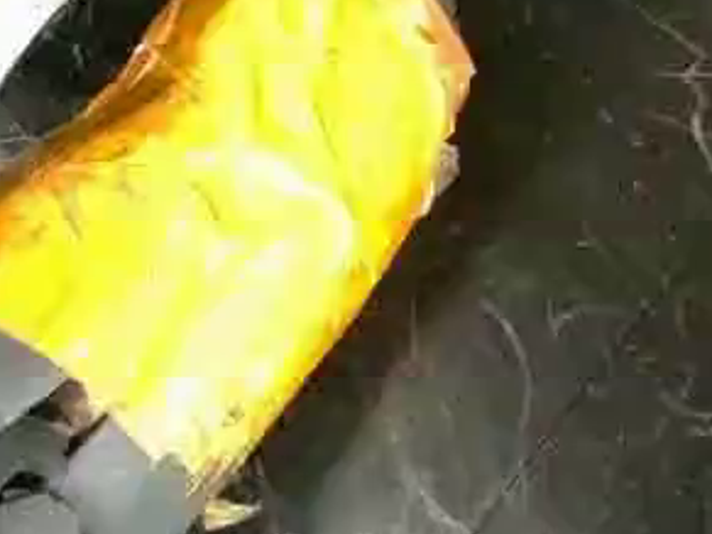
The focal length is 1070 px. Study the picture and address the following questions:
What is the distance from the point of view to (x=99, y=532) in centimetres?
6.5

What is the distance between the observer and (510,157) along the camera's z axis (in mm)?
79

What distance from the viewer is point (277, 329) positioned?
2.61 inches

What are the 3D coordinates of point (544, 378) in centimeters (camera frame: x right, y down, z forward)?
(1.3, 0.7, 7.1)

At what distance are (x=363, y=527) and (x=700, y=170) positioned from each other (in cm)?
3.4

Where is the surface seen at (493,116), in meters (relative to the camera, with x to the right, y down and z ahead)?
(0.011, -0.012, 0.082)

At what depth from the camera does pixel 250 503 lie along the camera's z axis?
7.4cm

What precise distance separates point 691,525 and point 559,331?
0.01m

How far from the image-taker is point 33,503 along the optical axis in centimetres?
6.5

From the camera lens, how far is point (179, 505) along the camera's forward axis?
2.62 inches

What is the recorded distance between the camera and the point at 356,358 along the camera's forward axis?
75mm

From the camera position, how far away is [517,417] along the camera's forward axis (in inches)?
2.76

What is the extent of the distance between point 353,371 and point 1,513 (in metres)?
0.02

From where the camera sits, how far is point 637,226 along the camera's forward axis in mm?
74

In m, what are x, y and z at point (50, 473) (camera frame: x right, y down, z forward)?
(-0.017, 0.012, 0.065)
